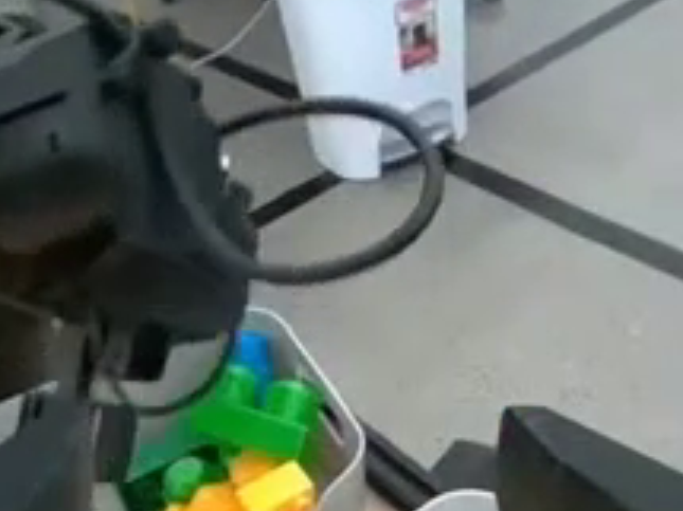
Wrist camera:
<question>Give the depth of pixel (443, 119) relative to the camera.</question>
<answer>240 cm</answer>
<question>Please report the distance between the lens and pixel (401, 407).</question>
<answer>179 cm</answer>
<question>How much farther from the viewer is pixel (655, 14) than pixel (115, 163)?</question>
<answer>254 cm</answer>
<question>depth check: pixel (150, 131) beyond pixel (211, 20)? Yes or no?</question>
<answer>no</answer>
